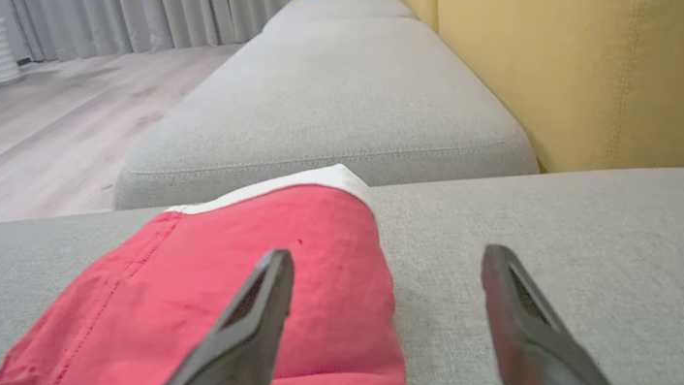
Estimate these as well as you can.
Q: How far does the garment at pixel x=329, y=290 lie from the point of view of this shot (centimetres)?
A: 20.1 centimetres
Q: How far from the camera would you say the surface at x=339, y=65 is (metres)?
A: 0.891 metres
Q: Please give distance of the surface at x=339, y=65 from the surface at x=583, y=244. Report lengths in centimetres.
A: 67.1 centimetres
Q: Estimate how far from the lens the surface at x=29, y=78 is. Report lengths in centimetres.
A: 311.9 centimetres
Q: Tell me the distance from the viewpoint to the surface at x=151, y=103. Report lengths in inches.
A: 88.9 inches
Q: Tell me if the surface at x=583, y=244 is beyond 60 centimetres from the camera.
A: no
